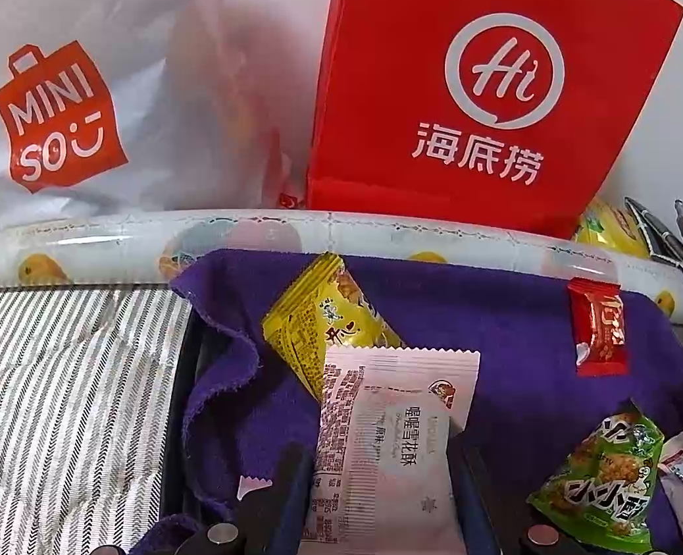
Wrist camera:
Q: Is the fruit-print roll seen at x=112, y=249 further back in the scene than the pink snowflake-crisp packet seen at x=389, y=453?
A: yep
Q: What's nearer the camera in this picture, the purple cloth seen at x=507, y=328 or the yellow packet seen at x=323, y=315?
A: The yellow packet sits closer.
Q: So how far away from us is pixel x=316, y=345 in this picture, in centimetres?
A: 17.1 centimetres from the camera.
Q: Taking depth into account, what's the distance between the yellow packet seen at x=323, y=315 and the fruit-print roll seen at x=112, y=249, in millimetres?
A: Just about 140 millimetres.
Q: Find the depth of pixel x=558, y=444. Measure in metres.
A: Maybe 0.183 metres.
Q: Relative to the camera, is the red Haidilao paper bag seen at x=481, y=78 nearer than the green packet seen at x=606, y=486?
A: nope
